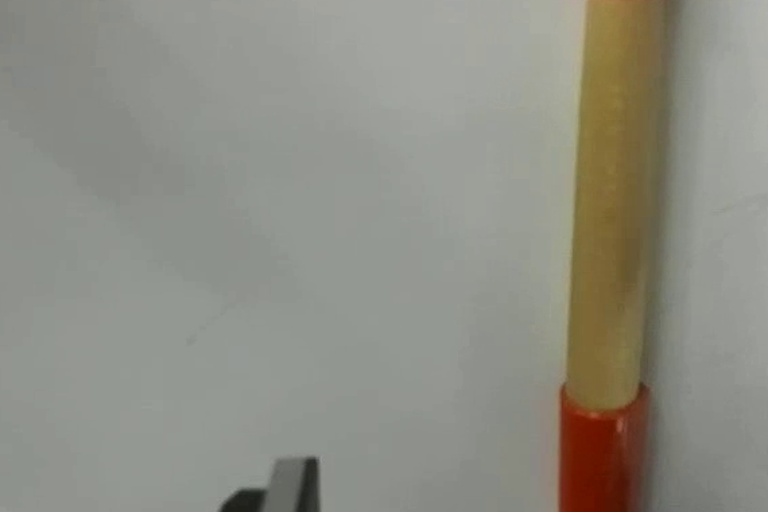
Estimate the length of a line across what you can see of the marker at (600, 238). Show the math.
Actual size ≈ 1.3 cm
Endpoints: (572, 237), (649, 241)
Size in the image = √((649 - 572)² + (241 - 237)²) = 77 px
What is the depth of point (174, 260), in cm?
18.9
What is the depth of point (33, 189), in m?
0.184
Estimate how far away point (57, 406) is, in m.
0.212
